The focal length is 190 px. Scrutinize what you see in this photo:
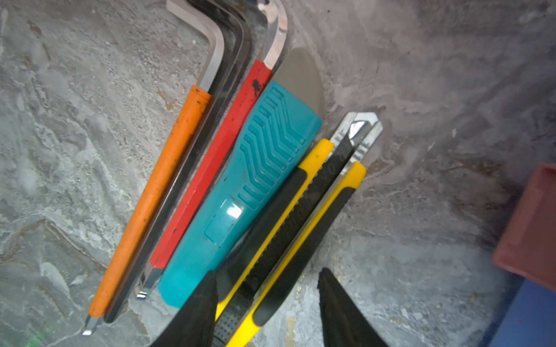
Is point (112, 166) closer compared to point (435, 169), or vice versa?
point (435, 169)

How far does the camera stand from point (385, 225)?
4.27 inches

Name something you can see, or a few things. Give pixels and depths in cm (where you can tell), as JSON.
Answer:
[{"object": "blue case wall", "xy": [526, 318]}, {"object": "yellow-black utility knife", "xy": [300, 210], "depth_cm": 9.6}]

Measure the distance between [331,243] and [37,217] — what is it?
0.205m

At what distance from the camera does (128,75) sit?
11.8 cm

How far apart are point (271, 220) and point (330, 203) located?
0.030 m

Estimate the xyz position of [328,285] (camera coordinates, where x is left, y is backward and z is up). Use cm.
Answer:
(-2.7, -8.1, -4.5)

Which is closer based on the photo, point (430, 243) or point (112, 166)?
point (430, 243)

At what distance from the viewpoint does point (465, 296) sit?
107 millimetres

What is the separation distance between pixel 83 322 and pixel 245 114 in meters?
0.189

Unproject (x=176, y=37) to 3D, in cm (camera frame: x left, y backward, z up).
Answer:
(5.1, -11.2, 7.2)

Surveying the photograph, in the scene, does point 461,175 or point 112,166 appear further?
point 112,166

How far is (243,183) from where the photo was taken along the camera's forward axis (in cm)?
9.9

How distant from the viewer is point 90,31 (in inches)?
4.65

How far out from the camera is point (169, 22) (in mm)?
111

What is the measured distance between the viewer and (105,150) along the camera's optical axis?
126mm

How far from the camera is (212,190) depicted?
0.348 feet

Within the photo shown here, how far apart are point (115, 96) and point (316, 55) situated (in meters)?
0.123
